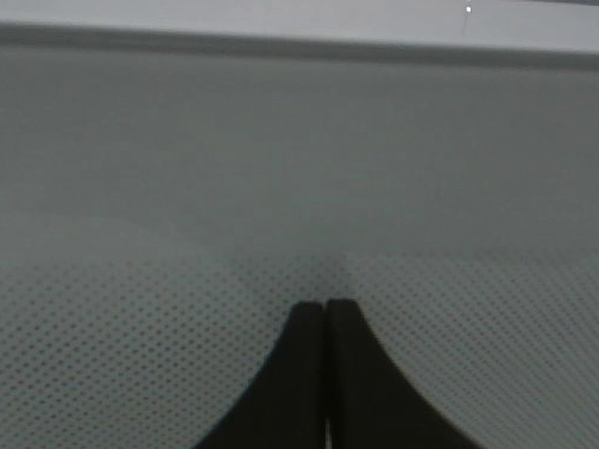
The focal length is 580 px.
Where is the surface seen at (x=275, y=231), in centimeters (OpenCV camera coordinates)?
(-0.5, 0.1, 12.4)

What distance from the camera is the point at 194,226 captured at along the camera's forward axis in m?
0.12

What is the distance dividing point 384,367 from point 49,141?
3.01 inches

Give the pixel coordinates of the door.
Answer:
(519, 179)

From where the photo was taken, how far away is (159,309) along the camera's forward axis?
128mm

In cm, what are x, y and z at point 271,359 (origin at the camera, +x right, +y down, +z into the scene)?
(-0.4, 2.1, 9.5)

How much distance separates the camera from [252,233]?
0.12 meters

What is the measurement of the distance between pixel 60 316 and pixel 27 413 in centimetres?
2.5

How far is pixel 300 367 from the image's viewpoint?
0.09 meters

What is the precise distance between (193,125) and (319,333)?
4.8cm

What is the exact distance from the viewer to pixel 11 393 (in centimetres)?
13.2

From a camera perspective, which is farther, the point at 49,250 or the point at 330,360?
the point at 49,250

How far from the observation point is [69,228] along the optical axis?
12.1 centimetres

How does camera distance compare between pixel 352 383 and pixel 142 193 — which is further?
pixel 142 193

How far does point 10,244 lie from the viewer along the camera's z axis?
0.400ft

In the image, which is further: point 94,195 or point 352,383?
point 94,195

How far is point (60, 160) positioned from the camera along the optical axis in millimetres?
117

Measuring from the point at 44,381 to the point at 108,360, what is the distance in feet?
0.05
